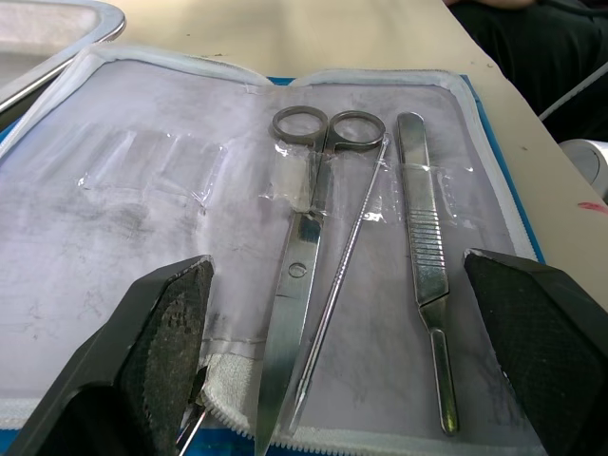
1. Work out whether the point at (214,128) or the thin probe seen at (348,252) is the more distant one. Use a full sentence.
Between the point at (214,128) and the thin probe seen at (348,252), the more distant from the lens is the point at (214,128).
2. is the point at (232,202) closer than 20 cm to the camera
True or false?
True
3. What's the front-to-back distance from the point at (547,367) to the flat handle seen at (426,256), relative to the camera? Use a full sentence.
From the viewpoint, the flat handle seen at (426,256) is farther than the point at (547,367) by approximately 3.9 cm.
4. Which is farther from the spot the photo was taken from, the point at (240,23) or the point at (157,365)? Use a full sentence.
Of the point at (240,23) and the point at (157,365), the one with the larger depth is the point at (240,23).
